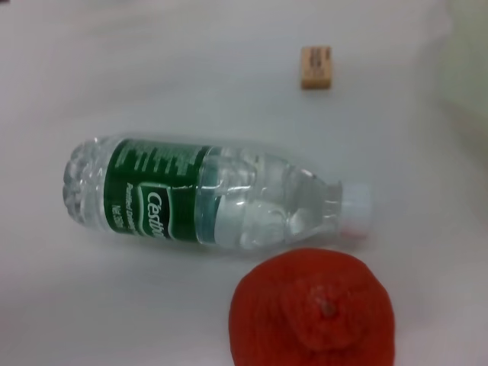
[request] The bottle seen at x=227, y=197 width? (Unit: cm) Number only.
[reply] 5.7
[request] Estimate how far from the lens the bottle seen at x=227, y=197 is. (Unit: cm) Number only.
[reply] 25.8
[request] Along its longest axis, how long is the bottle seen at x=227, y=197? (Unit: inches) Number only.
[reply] 7.0
